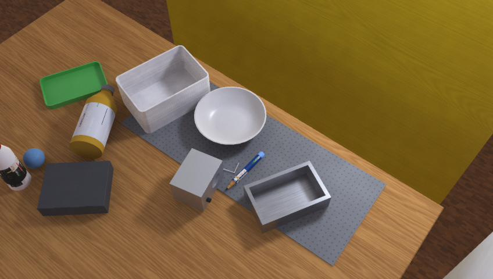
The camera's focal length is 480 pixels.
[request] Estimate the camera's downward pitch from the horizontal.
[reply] 56°.
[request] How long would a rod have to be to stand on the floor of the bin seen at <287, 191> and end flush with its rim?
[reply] 1.3 inches.
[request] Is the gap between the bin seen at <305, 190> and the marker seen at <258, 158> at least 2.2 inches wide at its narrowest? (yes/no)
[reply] No.
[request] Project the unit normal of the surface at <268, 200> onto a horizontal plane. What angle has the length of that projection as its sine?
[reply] 0°.
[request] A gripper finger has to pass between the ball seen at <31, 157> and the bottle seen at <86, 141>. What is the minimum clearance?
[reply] 2.3 inches.
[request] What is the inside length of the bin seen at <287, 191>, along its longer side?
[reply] 5.2 inches.
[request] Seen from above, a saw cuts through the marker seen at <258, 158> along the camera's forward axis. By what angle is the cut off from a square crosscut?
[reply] 49°.
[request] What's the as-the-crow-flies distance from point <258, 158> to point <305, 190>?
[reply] 4.8 inches.
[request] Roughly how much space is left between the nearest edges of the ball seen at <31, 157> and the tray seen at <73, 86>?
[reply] 4.9 inches.
